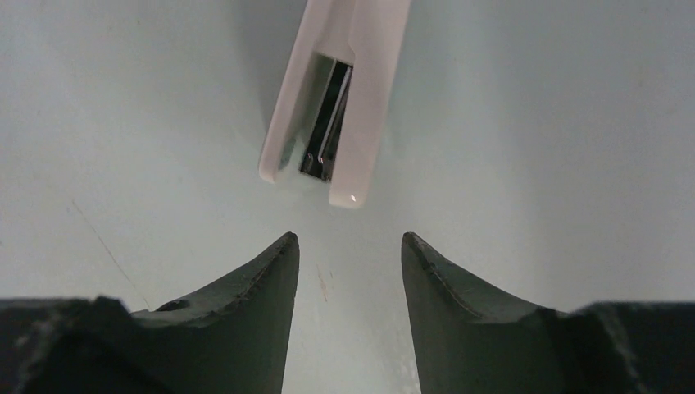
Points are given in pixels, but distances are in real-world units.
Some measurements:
The spot at [669, 36] from the spot at [408, 247], distance? No need to be exact.
Answer:
0.14 metres.
Which is nearer to us in this shot, the spot at [408, 247] or the spot at [582, 194]?
Answer:
The spot at [408, 247].
what is distance of the spot at [262, 311] to the camera
No need to be exact.
Answer:
0.09 metres.
Relative to the camera, is the spot at [669, 36] nearer than the spot at [167, 250]? True or false?
Answer:
True.
Find out if the spot at [79, 144] is farther than 0.1 metres from the camera
True or false?
Answer:
True.
